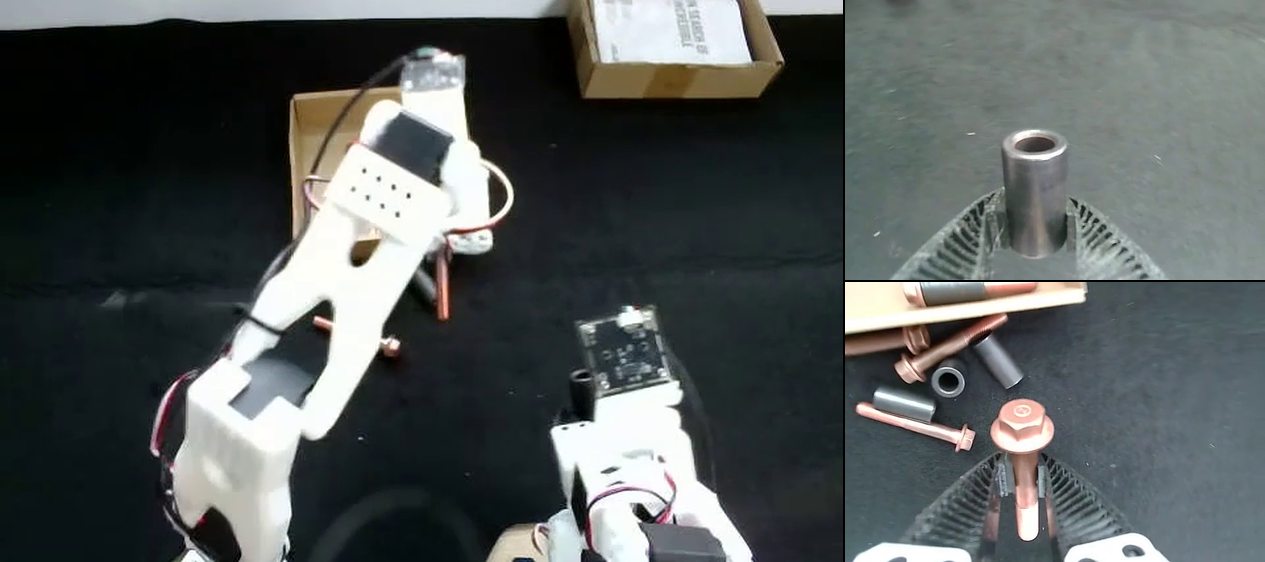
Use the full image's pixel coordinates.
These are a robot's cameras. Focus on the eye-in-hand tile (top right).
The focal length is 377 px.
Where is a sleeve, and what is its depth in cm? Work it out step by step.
Location: (1034, 190)
Edge pixels: (1034, 258), (1035, 129)
Size in pixels = sqrt((1035 - 1034)^2 + (258 - 129)^2) = 129 px
Physical size: about 4.2 cm
Distance = focal length * physical size / size in pixels = 377 * 4.2 / 129 = 12.3 cm
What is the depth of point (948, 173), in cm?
21.6
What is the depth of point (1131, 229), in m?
0.229
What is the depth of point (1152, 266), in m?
0.095
